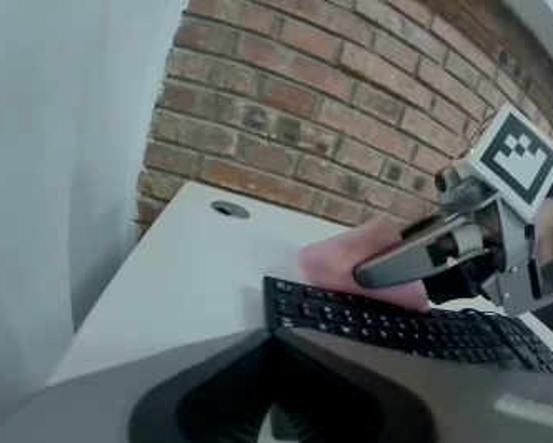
### Distance of the cloth at (328, 258) from the lens, in millimetres? Leave out the unit.
227

### What is the depth value of point (207, 212), in millimetres? Leave out the unit.
367

### Looking at this photo, what's the depth of point (337, 42), in millimetres? Leave out the unit.
412

### Give me the range from the camera to point (367, 190). [millimetres] Leave out the unit.
538

### how far away is point (82, 285) from the camera in this shot
[millimetres] Leave out the unit.
353

### From the camera's point of view, is point (160, 252) or point (220, 250) farther away?
point (220, 250)

### is point (297, 115) closer than 200 millimeters to the camera
Yes or no?
no

